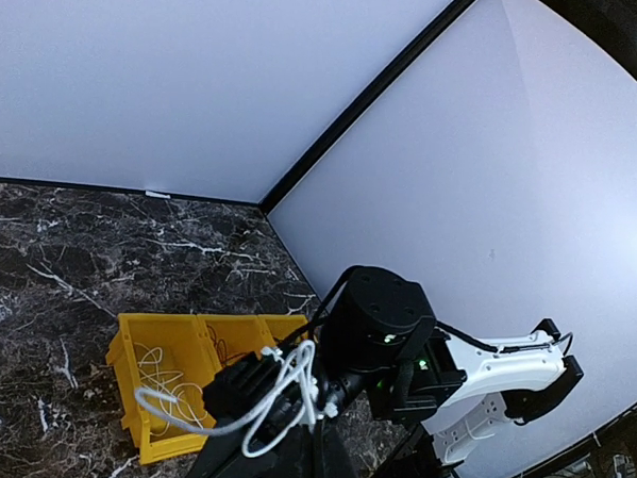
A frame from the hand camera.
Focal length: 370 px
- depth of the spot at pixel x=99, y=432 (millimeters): 338
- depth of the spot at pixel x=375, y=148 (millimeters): 919
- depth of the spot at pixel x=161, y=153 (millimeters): 684
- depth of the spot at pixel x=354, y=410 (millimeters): 700
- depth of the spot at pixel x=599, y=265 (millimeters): 625
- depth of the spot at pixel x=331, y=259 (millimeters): 986
